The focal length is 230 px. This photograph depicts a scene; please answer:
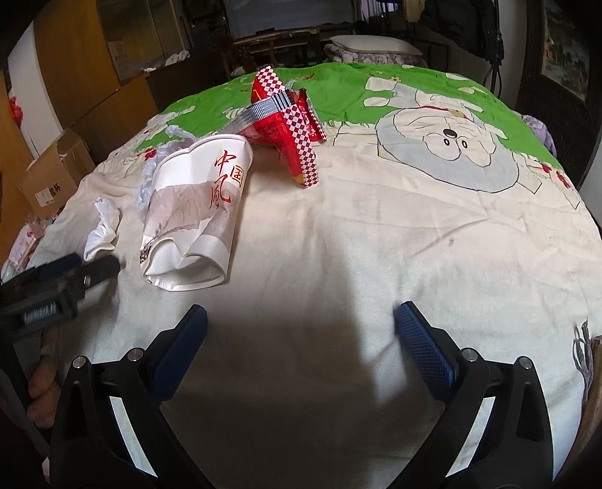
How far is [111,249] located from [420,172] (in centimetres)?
27.6

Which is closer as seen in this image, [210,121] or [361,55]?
[210,121]

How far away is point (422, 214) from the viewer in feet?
0.44

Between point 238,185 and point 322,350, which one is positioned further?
point 238,185

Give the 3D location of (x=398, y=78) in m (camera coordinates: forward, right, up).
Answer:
(0.361, 0.197, 0.331)

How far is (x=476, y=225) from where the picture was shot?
0.12 meters

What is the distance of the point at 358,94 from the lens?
290 millimetres

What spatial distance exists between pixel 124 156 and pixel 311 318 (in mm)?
426

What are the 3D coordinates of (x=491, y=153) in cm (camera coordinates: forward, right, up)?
(17.3, 20.4, 9.3)

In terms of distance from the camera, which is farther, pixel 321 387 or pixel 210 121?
pixel 210 121

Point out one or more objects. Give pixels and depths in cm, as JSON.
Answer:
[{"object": "bed", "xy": [376, 240], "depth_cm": 12.6}, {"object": "crushed paper cup", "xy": [193, 210], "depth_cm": 12.0}, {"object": "red checkered wrapper", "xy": [289, 124], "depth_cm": 11.9}]

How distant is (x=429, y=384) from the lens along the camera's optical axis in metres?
0.06

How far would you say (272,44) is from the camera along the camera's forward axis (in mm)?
1156

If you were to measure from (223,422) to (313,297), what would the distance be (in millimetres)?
78

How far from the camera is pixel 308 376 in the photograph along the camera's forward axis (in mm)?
89

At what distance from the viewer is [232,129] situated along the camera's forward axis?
0.424ft

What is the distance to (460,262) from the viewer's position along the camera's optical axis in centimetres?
10.8

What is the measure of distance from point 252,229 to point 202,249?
51mm
